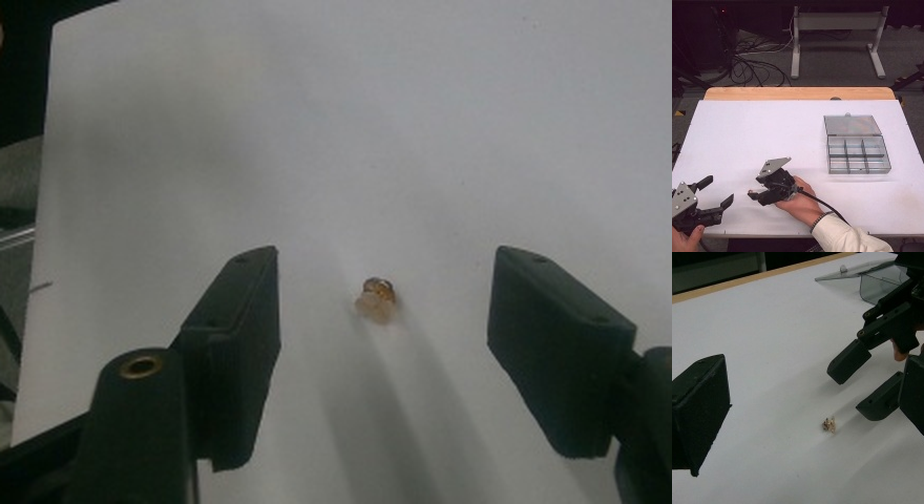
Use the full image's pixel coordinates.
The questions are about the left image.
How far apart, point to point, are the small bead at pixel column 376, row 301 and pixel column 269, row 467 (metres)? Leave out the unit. 0.054
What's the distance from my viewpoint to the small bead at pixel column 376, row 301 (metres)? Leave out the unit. 0.137
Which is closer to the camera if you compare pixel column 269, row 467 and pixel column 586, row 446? pixel column 586, row 446
